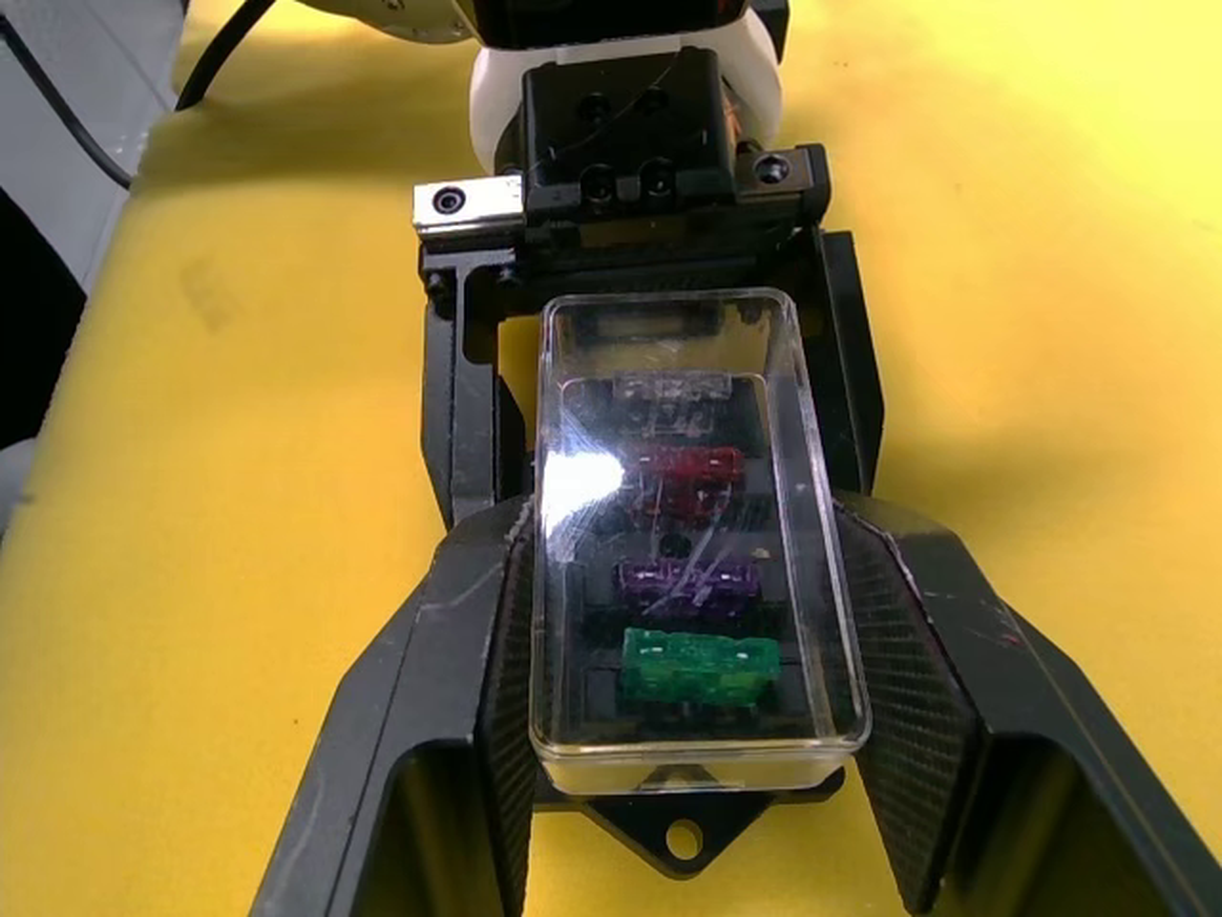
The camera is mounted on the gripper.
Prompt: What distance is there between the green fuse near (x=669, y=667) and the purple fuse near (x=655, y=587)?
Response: The actual distance between the green fuse near (x=669, y=667) and the purple fuse near (x=655, y=587) is close to 1.2cm.

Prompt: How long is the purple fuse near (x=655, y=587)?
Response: The longest measurement of the purple fuse near (x=655, y=587) is around 1.7cm.

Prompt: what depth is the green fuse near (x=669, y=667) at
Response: The green fuse near (x=669, y=667) lies at roughly 8.3cm from the camera.

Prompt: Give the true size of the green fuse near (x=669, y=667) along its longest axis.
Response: The longest measurement of the green fuse near (x=669, y=667) is around 1.7cm.

